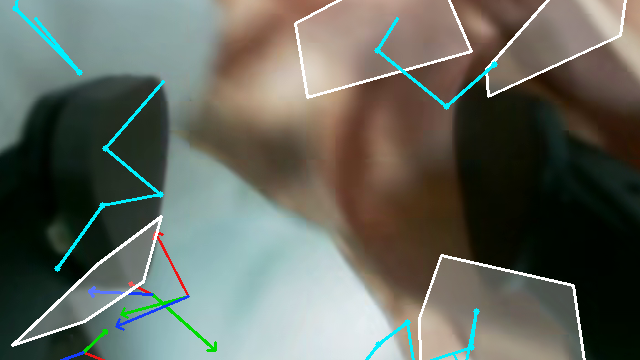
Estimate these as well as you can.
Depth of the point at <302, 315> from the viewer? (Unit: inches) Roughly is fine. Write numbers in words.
Nine inches.
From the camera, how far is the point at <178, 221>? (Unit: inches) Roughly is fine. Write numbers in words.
Nine inches.
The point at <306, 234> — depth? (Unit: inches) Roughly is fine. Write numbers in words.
Nine inches.
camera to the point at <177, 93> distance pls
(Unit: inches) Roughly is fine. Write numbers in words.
Nine inches.
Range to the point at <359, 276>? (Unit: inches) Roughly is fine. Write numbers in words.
Nine inches.
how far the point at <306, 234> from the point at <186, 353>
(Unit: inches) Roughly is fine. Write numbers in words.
Three inches.
